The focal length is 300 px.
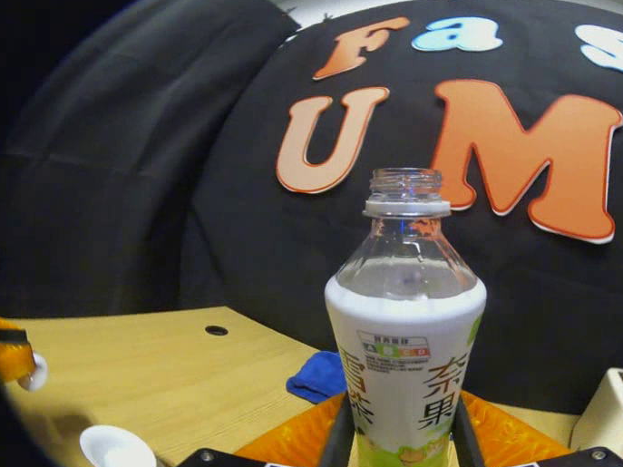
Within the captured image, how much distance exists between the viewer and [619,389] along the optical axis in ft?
0.506

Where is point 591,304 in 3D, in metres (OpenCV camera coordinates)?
(0.464, 0.124, 0.305)

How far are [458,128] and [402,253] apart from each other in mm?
558

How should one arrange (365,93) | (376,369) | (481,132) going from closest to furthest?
(376,369) < (481,132) < (365,93)

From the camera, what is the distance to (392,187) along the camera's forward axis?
0.312ft

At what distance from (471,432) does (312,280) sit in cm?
60.5

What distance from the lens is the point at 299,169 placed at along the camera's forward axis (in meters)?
0.742

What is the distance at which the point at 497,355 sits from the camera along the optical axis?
408 millimetres

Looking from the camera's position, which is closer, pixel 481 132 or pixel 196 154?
pixel 481 132

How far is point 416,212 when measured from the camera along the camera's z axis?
0.293 feet

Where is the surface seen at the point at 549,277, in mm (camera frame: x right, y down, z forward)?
(398, 75, 367)

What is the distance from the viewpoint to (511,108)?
44.1 centimetres

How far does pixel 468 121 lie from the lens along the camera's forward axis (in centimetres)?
50.0

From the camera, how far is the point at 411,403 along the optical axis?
83 millimetres

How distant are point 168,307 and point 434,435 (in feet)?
3.342

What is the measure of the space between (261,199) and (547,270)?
718 millimetres

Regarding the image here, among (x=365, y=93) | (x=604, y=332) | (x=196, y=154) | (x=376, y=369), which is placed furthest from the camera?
(x=196, y=154)

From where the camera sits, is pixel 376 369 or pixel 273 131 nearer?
pixel 376 369

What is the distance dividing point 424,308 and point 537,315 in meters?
0.479

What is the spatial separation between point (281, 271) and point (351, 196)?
276 millimetres

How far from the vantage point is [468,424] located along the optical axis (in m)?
0.082

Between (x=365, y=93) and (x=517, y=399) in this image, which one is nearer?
(x=517, y=399)

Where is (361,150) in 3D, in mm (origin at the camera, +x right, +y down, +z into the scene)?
(104, -220, 644)
